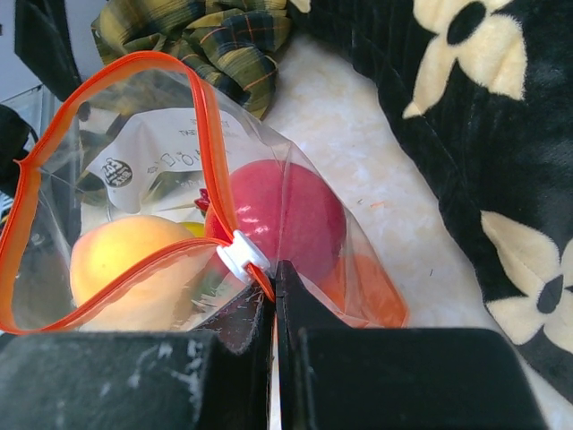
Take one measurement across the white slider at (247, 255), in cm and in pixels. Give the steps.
Actual span ≈ 1.2 cm
Edges: (231, 271), (257, 247)
Span in the image = √((257 − 231)² + (271 − 247)²) = 35 px
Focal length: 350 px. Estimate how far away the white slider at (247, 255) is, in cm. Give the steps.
Depth = focal length × actual span / span in the image = 350 × 1.2 / 35 = 12.0 cm
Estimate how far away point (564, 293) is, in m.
0.26
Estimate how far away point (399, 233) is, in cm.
36.0
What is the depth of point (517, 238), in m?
0.25
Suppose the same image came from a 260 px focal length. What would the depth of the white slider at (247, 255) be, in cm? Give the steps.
Depth = focal length × actual span / span in the image = 260 × 1.2 / 35 = 8.9 cm
